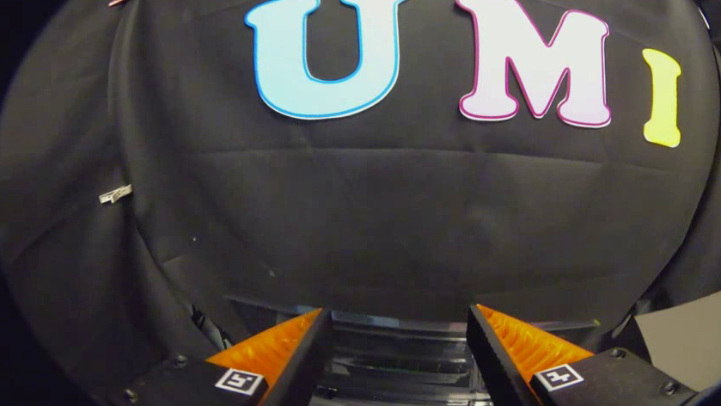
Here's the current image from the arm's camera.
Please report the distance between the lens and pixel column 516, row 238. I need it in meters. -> 0.561m
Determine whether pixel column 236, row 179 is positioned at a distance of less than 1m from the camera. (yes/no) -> yes
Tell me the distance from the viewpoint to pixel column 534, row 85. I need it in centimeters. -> 41.9cm
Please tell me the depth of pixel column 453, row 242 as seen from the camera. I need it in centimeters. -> 58.3cm
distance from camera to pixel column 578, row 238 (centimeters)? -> 53.6cm
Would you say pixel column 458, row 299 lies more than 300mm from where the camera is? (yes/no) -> yes
